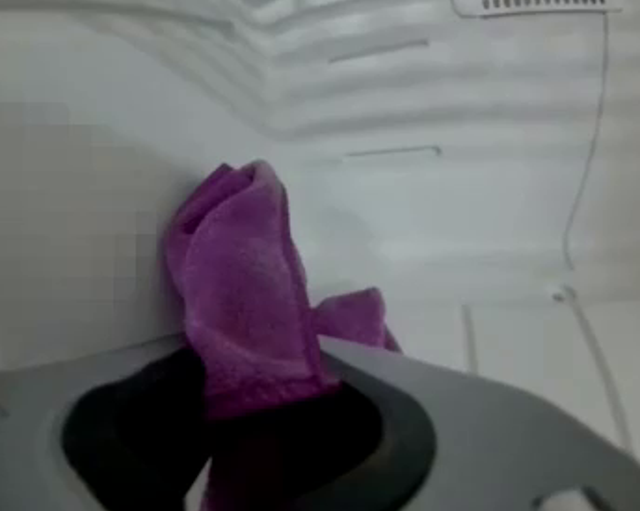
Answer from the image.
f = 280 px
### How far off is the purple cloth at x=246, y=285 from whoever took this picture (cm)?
8.9

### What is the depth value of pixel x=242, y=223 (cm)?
9.5

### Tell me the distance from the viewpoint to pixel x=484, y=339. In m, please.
0.140

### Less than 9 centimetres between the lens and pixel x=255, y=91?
no

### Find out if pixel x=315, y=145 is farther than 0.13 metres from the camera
yes

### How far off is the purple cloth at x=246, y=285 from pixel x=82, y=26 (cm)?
10.2

